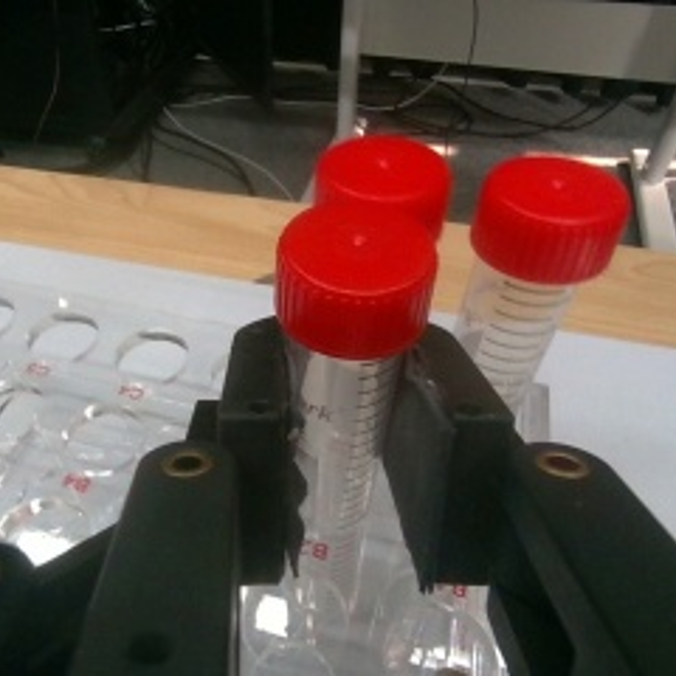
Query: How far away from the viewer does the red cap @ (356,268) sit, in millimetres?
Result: Around 65 millimetres
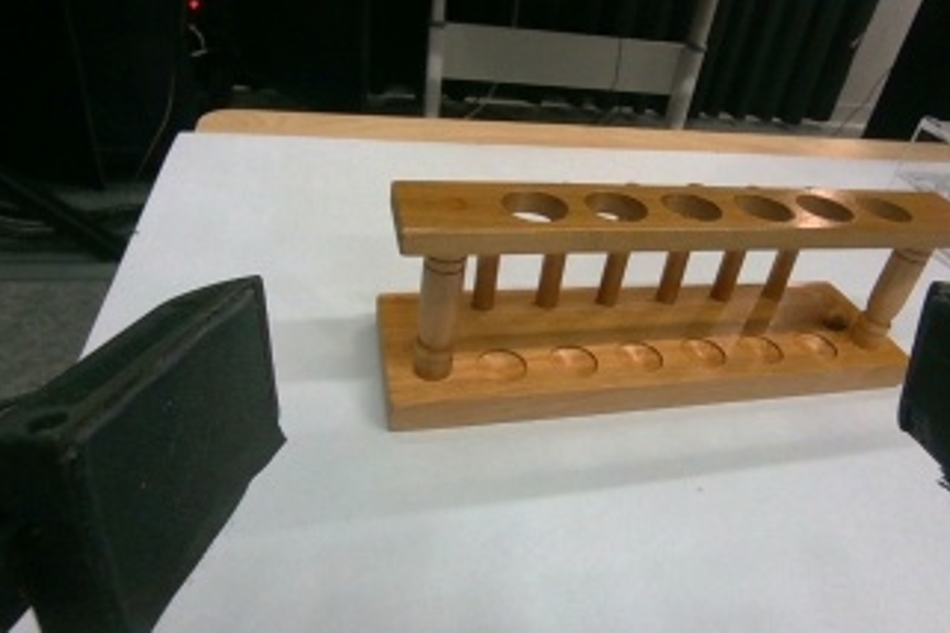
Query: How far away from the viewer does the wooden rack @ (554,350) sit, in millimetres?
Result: Around 266 millimetres
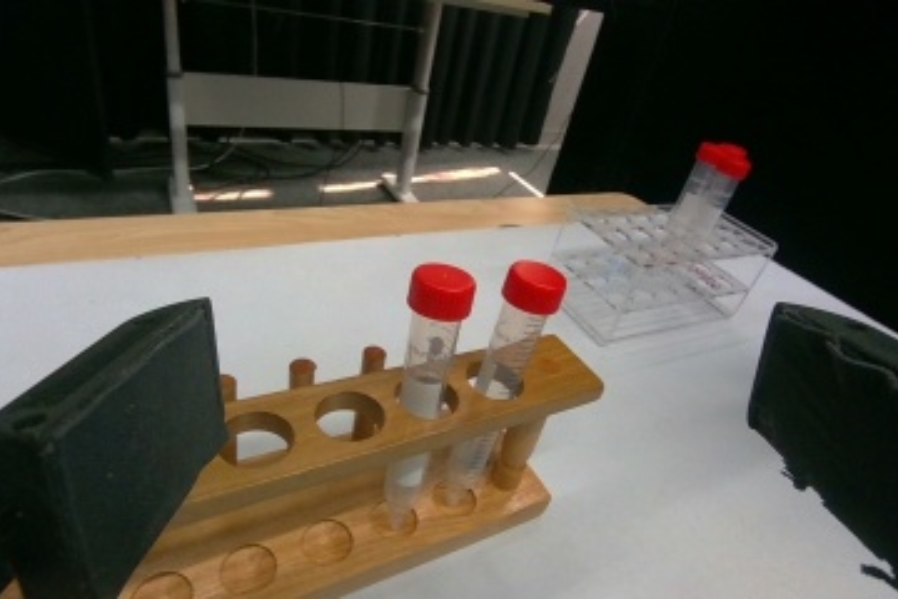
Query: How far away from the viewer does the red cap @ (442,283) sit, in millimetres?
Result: Around 169 millimetres
